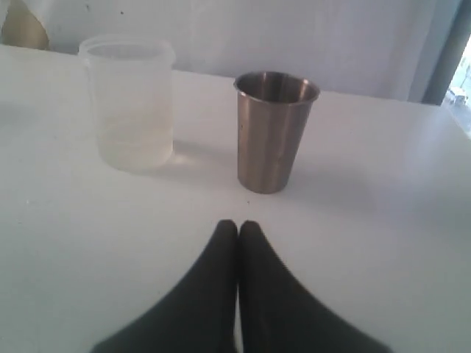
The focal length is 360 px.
length estimate for the frosted cup at 128,68 = 0.162 meters
the frosted cup at 128,68 est. width = 0.086 meters
depth of the frosted cup at 128,68 = 0.369 meters
